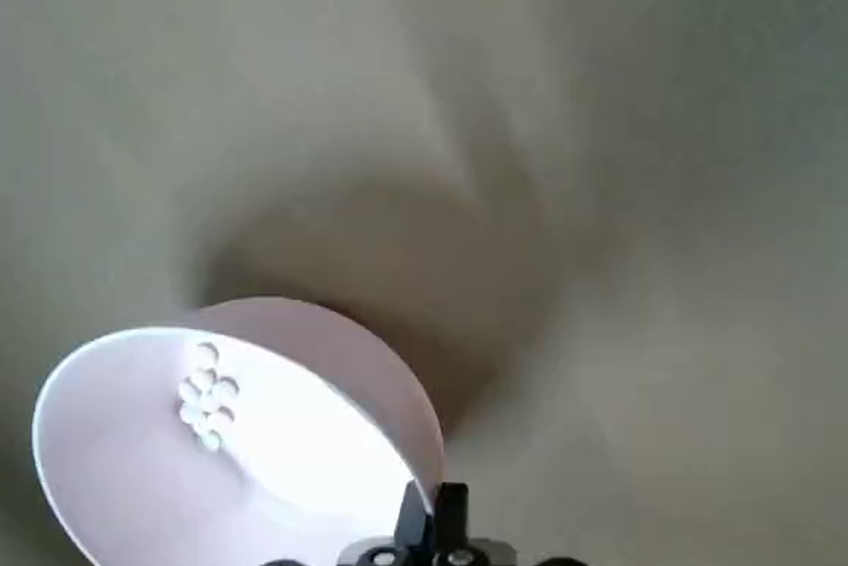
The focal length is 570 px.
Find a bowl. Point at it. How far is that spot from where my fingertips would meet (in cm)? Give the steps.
Where the fingertips would meet: pixel (441, 507), depth ≈ 15.6 cm
Bowl: pixel (346, 346), depth ≈ 14.6 cm
Forward = object depth - fingertip depth = 14.6 - 15.6 = -1.0 cm
Right of the fingertips ≈ -2.4 cm
Down from the fingertips ≈ -4.5 cm
Straight-line distance = √(forward² + right² + down²) = √((-1.0)² + (-2.4)² + (-4.5)²) = 5.2 cm
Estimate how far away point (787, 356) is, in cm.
17.3
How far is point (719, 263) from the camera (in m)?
0.163
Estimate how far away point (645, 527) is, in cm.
21.0
